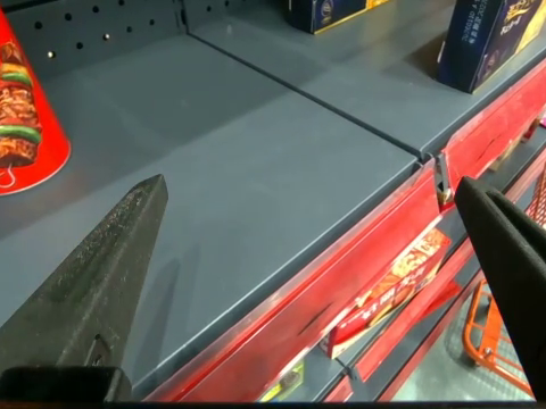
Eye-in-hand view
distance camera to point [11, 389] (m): 0.06
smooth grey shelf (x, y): [259, 148]
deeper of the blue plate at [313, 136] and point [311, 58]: No blue plate in view
